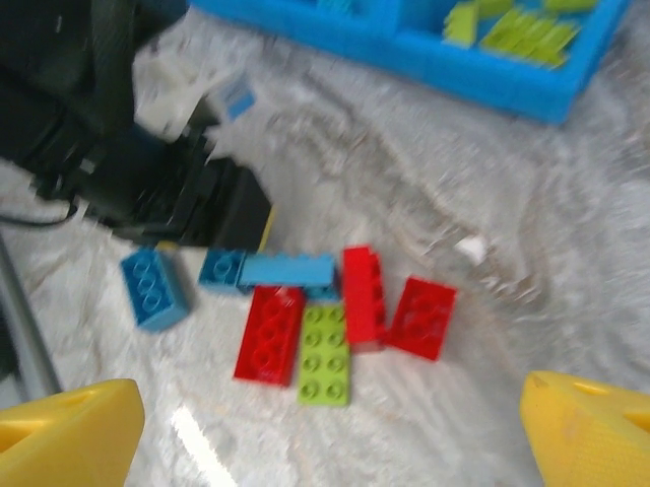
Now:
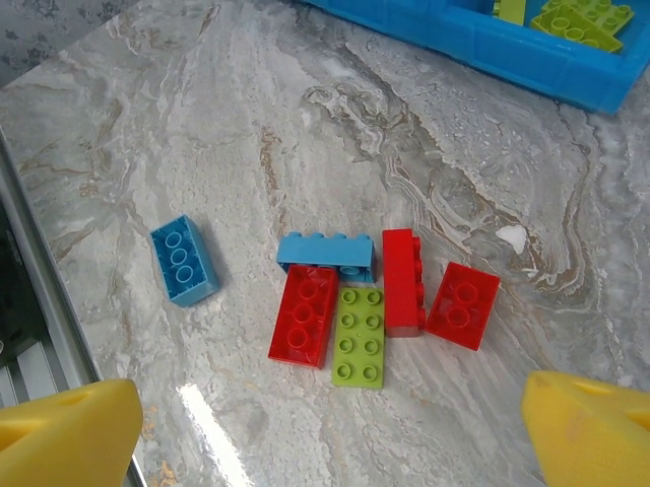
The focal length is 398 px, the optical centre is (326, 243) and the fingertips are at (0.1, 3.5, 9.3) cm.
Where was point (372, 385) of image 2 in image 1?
[336, 402]
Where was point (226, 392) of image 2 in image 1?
[195, 417]
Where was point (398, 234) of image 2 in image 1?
[357, 252]
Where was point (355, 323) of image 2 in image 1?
[319, 340]
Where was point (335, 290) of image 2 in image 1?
[300, 309]
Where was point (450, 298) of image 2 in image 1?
[410, 312]
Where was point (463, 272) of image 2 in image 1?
[421, 285]
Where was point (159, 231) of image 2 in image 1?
[129, 260]
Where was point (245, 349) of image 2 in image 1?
[213, 373]
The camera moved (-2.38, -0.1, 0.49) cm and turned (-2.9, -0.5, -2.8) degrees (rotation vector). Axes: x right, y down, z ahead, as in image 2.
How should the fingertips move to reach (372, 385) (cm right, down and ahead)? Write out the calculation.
Match in image 1: (336, 402)
Lens distortion: small
Without the rotation = (336, 402) rotated by (2.9, 0.5, 2.8) degrees = (332, 379)
Shift in x = 332 - 372 = -40 px
Pixels from centre = 332 - 326 = 6 px
Depth = (focal length · move right - pixels from centre · move ahead) / shift = (398 · (-2.38) - 6 · 0.49) / (-40) = (-947.24 - 2.94) / (-40) = -950.18 / (-40) = 23.8 cm
Right of the camera = (x - centre x) · depth / focal length = (372 - 326) · 23.8 / 398 = 2.8 cm
Down from the camera = (y - centre y) · depth / focal length = (385 - 243) · 23.8 / 398 = 8.5 cm
From the fingertips = (right, down, depth) - fingertips = (2.8, 8.5, 23.8) - (0.1, 3.5, 9.3) = (2.7, 5.0, 14.5) cm
Between the fingers? no
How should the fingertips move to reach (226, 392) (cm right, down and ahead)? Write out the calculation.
Match in image 1: (195, 417)
Lens distortion: small
Without the rotation = (195, 417) rotated by (2.9, 0.5, 2.8) degrees = (194, 387)
Shift in x = 194 - 226 = -32 px
Pixels from centre = 194 - 326 = -132 px
Depth = (focal length · move right - pixels from centre · move ahead) / shift = (398 · (-2.38) - (-132) · 0.49) / (-32) = (-947.24 - (-64.68)) / (-32) = -882.56 / (-32) = 27.6 cm
Right of the camera = (x - centre x) · depth / focal length = (226 - 326) · 27.6 / 398 = -6.9 cm
Down from the camera = (y - centre y) · depth / focal length = (392 - 243) · 27.6 / 398 = 10.3 cm
From the fingertips = (right, down, depth) - fingertips = (-6.9, 10.3, 27.6) - (0.1, 3.5, 9.3) = (-7.0, 6.8, 18.3) cm
Between the fingers? no
